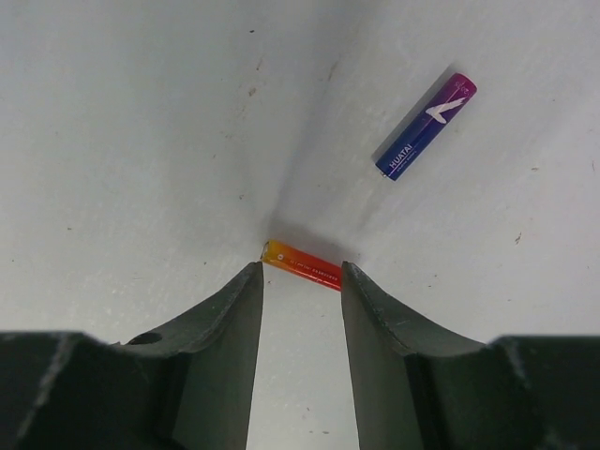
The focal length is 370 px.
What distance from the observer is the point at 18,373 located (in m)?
0.033

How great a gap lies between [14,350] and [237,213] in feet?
0.383

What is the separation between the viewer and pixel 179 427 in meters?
0.060

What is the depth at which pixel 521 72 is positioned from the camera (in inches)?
5.20

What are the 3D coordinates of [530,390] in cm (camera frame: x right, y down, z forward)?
(2.0, 1.4, 3.2)

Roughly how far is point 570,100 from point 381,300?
11.2 centimetres

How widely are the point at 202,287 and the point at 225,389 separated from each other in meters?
0.090

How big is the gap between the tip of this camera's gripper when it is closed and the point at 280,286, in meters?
0.023

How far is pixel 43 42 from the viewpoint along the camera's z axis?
117 millimetres

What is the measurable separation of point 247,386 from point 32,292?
0.116 meters

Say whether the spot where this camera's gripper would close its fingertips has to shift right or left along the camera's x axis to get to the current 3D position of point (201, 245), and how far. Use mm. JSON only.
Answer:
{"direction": "left", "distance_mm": 42}

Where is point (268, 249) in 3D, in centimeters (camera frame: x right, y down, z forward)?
(-1.5, 0.9, 15.2)

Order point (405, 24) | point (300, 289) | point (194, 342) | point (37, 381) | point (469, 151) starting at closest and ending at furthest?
point (37, 381) → point (194, 342) → point (405, 24) → point (469, 151) → point (300, 289)

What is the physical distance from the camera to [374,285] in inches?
4.42

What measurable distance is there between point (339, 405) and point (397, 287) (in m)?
0.085

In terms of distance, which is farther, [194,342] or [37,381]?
[194,342]

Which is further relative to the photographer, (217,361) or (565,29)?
(565,29)

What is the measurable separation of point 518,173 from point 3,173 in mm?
202

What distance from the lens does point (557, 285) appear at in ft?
0.588

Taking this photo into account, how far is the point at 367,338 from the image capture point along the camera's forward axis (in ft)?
0.281

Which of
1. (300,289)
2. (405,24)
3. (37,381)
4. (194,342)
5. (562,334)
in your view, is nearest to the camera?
(37,381)

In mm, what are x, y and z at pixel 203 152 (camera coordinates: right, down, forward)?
(-38, -28, 137)

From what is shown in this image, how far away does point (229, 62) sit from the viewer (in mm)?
124

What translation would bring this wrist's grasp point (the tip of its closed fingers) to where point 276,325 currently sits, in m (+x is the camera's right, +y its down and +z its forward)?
(-0.013, 0.031, 0.029)

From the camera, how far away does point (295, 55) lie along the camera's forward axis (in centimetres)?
12.4

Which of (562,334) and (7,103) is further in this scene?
(562,334)

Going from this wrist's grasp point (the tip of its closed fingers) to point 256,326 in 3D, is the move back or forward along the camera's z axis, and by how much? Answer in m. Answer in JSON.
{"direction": "back", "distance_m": 0.020}
